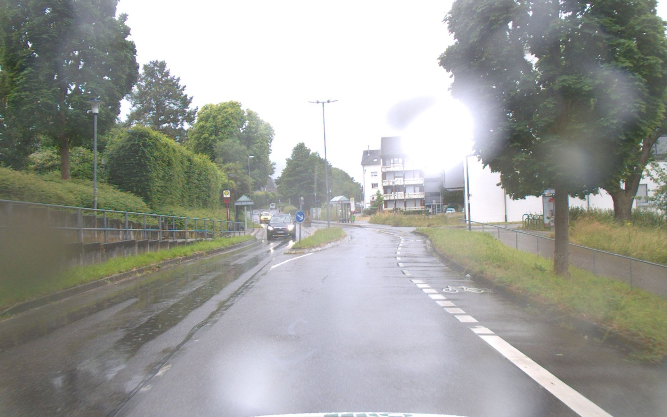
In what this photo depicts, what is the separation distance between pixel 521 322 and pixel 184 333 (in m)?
4.74

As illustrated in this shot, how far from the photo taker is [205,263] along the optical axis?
900 inches

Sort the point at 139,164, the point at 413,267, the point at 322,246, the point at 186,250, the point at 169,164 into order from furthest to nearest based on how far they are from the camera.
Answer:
1. the point at 169,164
2. the point at 139,164
3. the point at 322,246
4. the point at 186,250
5. the point at 413,267

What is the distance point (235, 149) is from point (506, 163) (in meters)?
59.5

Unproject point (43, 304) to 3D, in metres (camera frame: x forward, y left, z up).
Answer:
(10.47, 5.51, -1.77)

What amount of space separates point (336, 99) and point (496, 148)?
24.3 m

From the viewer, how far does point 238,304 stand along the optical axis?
977 centimetres

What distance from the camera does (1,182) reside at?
15206 millimetres

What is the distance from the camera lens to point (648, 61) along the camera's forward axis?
1115 centimetres

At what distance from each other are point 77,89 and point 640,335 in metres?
23.9

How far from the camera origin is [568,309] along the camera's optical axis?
8.36 metres

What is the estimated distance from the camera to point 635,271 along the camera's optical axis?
20.6 metres

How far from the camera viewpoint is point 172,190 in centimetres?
3414

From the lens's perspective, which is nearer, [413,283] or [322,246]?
[413,283]

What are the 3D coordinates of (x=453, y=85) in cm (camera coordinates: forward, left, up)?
(1321, -271, 269)

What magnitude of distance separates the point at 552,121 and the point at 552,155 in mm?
1219

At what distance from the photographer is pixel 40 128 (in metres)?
23.9

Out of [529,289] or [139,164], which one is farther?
[139,164]

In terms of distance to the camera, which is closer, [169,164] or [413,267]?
[413,267]

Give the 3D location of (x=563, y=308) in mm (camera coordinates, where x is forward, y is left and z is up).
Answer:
(8406, -3375, -1479)

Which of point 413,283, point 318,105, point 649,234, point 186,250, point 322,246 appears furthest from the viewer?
point 318,105

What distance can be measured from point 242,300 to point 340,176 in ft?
39.1

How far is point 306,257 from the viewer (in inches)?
834
